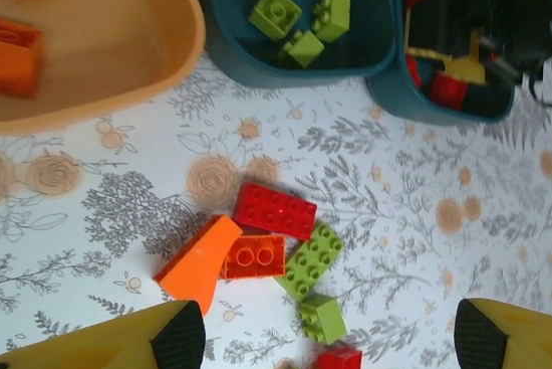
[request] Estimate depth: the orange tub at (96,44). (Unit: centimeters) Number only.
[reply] 27.6
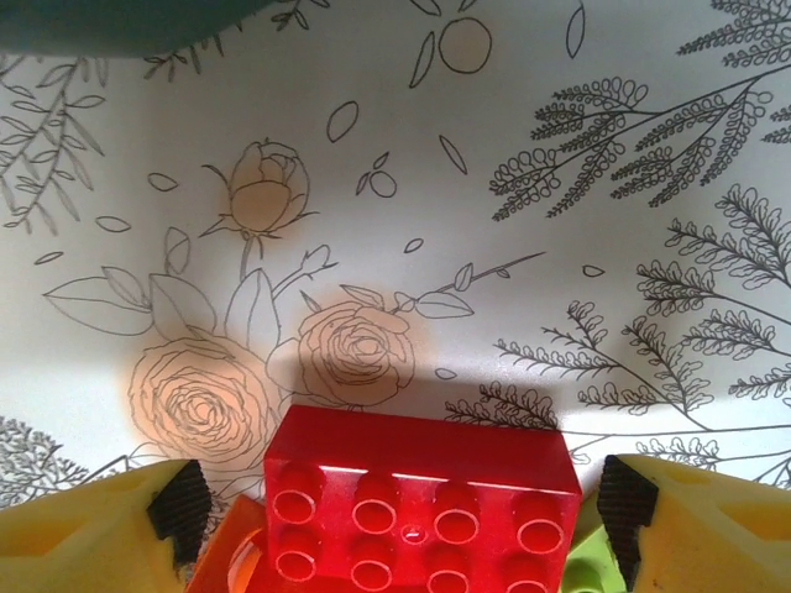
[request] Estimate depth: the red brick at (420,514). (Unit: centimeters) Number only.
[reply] 9.7
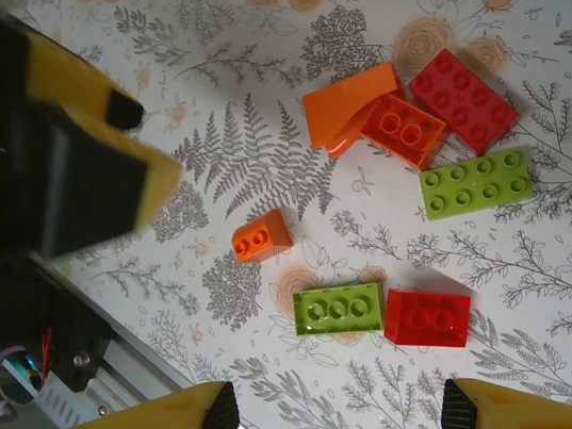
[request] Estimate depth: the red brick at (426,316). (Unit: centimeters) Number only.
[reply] 25.2
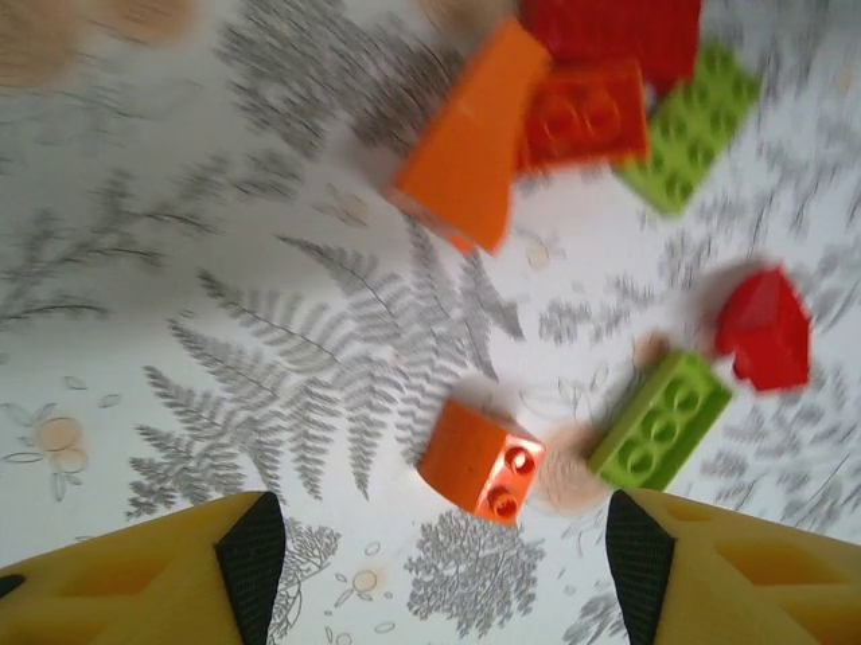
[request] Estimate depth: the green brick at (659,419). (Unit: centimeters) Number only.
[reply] 21.2
